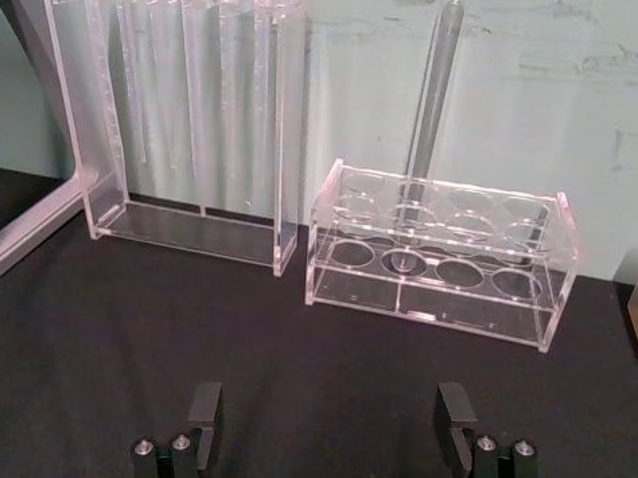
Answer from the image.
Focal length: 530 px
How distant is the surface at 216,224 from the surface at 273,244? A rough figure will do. Approximately 77 millimetres.
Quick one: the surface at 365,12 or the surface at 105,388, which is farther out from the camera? Looks like the surface at 365,12.
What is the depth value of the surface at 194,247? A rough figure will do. 396 millimetres, roughly.
